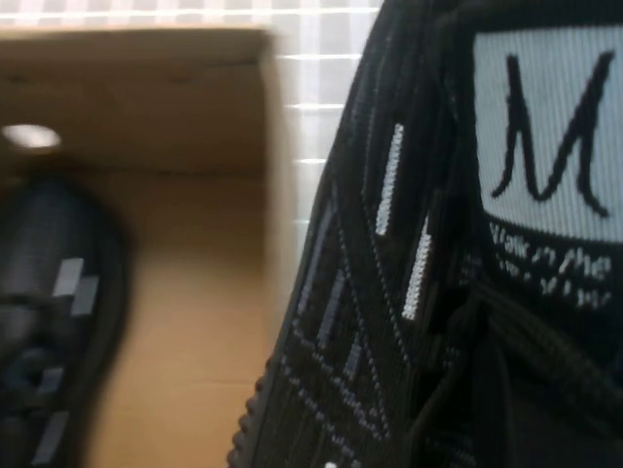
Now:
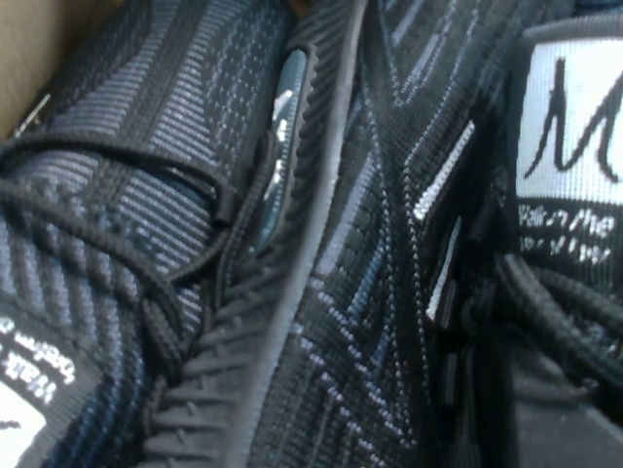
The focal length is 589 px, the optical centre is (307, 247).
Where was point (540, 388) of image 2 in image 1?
on the gripper
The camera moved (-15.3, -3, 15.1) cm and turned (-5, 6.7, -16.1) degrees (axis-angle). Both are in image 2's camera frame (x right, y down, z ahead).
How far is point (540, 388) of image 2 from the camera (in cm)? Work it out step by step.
Match in image 1: it moves with the camera, so can't triangulate
Depth ≈ 8.1 cm
